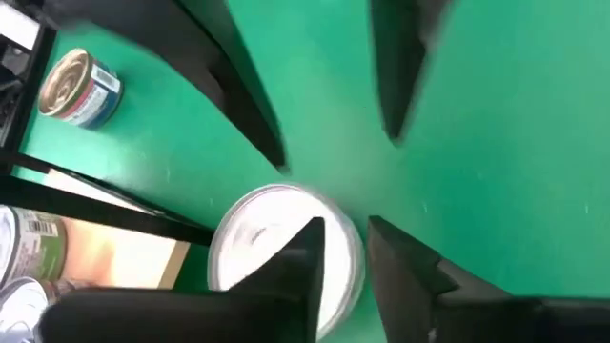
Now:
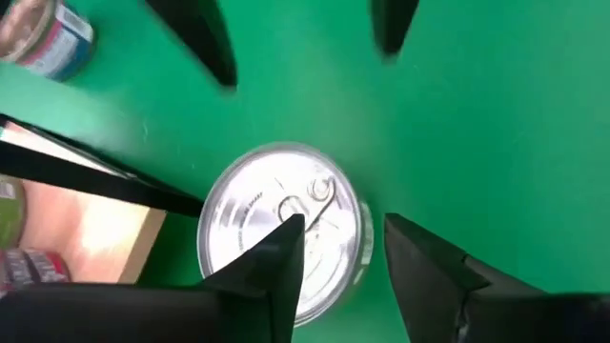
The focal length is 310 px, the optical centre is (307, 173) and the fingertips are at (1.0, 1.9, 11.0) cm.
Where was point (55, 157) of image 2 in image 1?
[91, 198]
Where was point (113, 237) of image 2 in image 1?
[145, 268]
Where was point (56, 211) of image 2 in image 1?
[93, 247]
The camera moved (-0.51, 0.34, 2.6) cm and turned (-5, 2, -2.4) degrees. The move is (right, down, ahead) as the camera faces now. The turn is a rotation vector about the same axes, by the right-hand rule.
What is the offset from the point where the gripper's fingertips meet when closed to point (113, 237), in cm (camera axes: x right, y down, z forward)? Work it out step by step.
Match in image 1: (145, 268)
Lens distortion: small
Corrected for the turn = (145, 268) rotated by (5, -2, 2.4) degrees = (131, 234)
Disparity in x = 131 - 113 = 18 px
Pixels from centre = 131 - 307 = -176 px
Depth = (focal length · move right - pixels from centre · move ahead) / disparity = (310 · (-0.51) - (-176) · 2.6) / 18 = (-158.1 - (-457.6)) / 18 = 299.5 / 18 = 16.6 cm
Right of the camera ≈ -10.5 cm
Down from the camera ≈ 3.5 cm
From the fingertips = (right, down, depth) - fingertips = (-10.5, 3.5, 16.6) - (1.0, 1.9, 11.0) = (-11.5, 1.6, 5.6) cm
Between the fingers? no
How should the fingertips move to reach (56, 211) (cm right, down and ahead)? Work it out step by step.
Match in image 1: (93, 247)
Lens distortion: small
Corrected for the turn = (93, 247) rotated by (5, -2, 2.4) degrees = (78, 211)
Disparity in x = 78 - 56 = 22 px
Pixels from centre = 78 - 307 = -229 px
Depth = (focal length · move right - pixels from centre · move ahead) / disparity = (310 · (-0.51) - (-229) · 2.6) / 22 = (-158.1 - (-595.4)) / 22 = 437.3 / 22 = 19.9 cm
Right of the camera ≈ -16.4 cm
Down from the camera ≈ 2.4 cm
From the fingertips = (right, down, depth) - fingertips = (-16.4, 2.4, 19.9) - (1.0, 1.9, 11.0) = (-17.4, 0.5, 8.9) cm
Between the fingers? no
